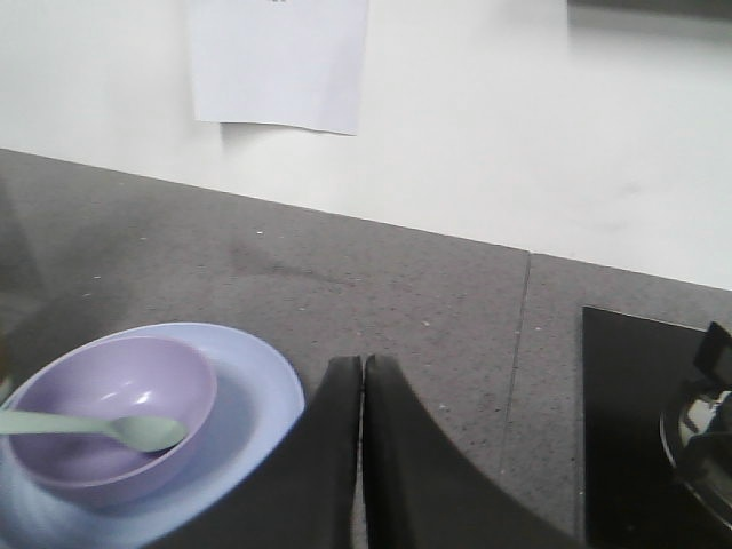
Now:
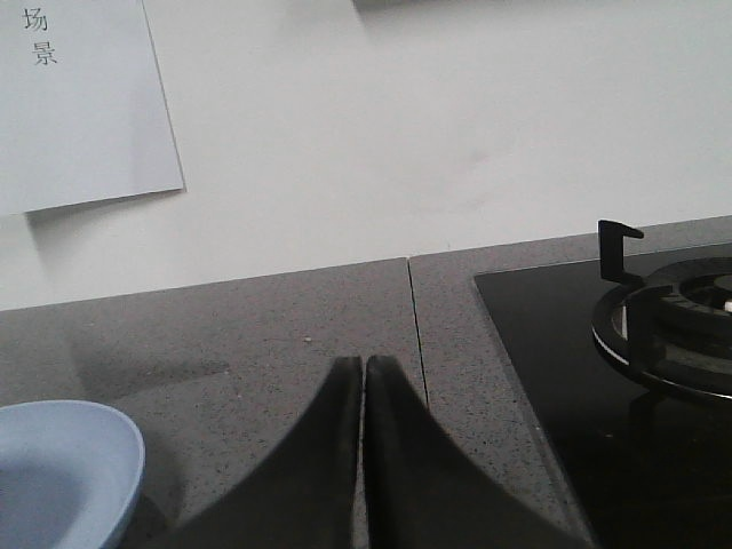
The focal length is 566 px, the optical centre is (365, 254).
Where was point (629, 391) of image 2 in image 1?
[665, 491]
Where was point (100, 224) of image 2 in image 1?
[279, 142]
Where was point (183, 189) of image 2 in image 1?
[355, 135]
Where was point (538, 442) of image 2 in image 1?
[577, 505]
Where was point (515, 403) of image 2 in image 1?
[572, 462]
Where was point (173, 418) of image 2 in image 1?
[316, 365]
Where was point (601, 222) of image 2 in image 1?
[713, 323]
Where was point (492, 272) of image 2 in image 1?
[601, 308]
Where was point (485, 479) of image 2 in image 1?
on the gripper
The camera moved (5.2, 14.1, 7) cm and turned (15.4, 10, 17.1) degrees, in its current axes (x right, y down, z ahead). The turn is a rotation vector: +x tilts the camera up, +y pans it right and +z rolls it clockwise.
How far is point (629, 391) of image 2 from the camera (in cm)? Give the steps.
Same point in image 1: (665, 491)
Lens distortion: small
Without the rotation = (665, 491) rotated by (-15.4, -10, -17.1) degrees = (659, 566)
Disparity in y = 566 - 391 = 175 px
Pixels from centre = 566 - 254 = 312 px
Depth = (focal length * move down - pixels from centre * move ahead) / disparity = (566 * 14.1 - 312 * 7) / 175 = (7980.6 - 2184) / 175 = 5796.6 / 175 = 33.1 cm
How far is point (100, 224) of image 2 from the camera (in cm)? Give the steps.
Same point in image 1: (279, 142)
Lens distortion: small
Without the rotation = (279, 142) rotated by (-15.4, -10, -17.1) degrees = (169, 339)
Disparity in y = 339 - 224 = 115 px
Pixels from centre = 339 - 254 = 85 px
Depth = (focal length * move down - pixels from centre * move ahead) / disparity = (566 * 14.1 - 85 * 7) / 115 = (7980.6 - 595) / 115 = 7385.6 / 115 = 64.2 cm
